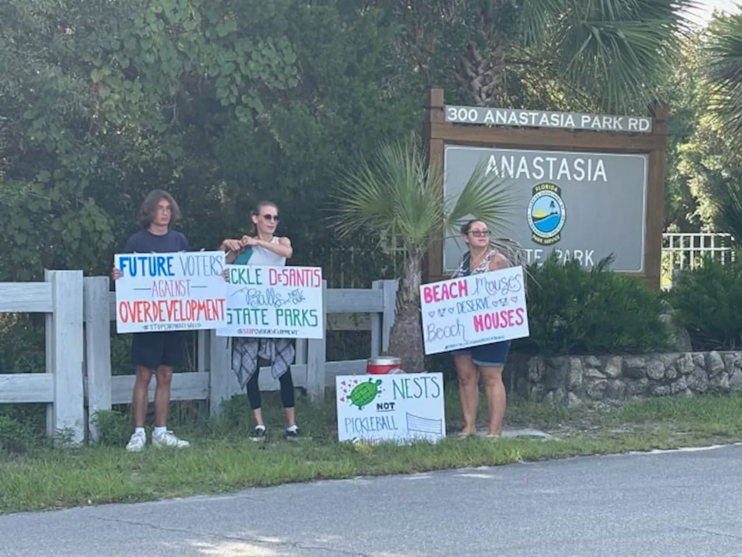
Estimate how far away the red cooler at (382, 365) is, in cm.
871.1
